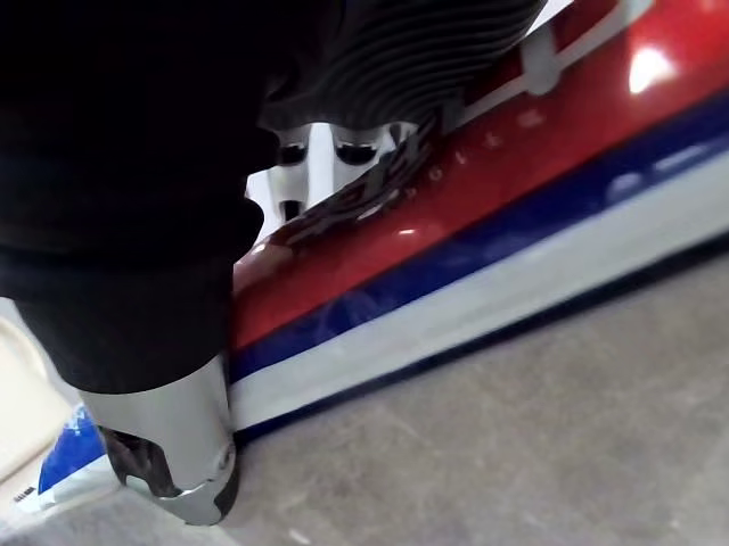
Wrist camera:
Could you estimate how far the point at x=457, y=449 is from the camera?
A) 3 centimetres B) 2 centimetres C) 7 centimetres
C
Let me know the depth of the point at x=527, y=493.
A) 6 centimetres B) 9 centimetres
A
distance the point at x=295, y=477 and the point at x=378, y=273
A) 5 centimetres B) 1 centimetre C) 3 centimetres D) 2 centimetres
A
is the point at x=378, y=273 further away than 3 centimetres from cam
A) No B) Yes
B
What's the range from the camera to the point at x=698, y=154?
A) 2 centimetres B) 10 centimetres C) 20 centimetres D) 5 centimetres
D
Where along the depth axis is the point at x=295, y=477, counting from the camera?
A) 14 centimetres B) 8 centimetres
B
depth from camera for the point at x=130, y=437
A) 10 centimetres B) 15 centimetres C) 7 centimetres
C
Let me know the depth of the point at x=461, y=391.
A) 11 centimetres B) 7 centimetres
B
